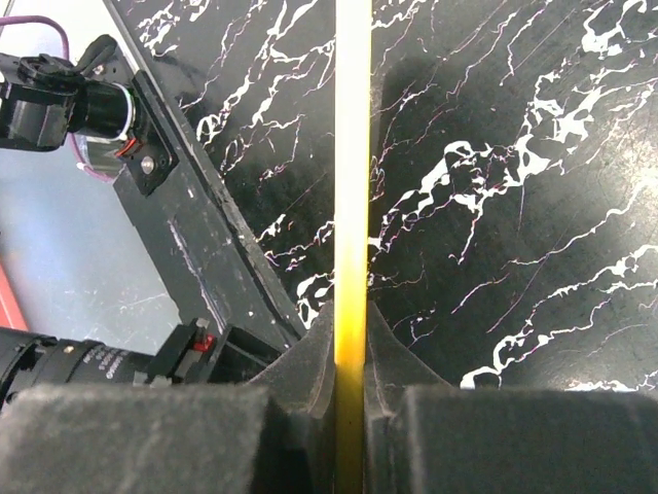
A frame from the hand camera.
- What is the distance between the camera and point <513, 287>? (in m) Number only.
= 0.312
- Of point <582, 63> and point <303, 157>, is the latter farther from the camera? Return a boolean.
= True
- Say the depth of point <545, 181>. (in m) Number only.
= 0.295
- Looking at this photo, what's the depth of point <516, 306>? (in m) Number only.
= 0.311
